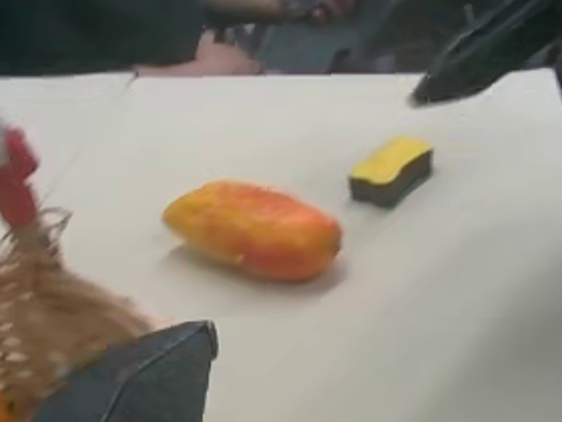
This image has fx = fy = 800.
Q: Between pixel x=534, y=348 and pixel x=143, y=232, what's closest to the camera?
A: pixel x=534, y=348
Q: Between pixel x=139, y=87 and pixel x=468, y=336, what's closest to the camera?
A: pixel x=468, y=336
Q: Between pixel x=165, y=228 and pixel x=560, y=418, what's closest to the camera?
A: pixel x=560, y=418
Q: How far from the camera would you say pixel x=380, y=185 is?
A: about 0.517 m
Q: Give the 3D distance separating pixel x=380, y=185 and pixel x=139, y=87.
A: about 0.308 m
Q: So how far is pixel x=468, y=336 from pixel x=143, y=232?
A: about 0.227 m
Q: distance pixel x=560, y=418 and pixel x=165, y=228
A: about 0.284 m
